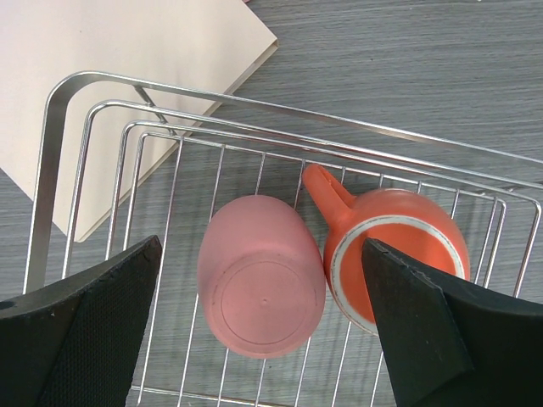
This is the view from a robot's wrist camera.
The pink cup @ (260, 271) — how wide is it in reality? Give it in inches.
2.3 in
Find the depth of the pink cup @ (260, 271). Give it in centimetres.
14.3 cm
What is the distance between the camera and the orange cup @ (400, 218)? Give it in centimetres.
14.5 cm
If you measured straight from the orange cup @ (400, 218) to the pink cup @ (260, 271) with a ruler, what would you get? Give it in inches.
2.6 in
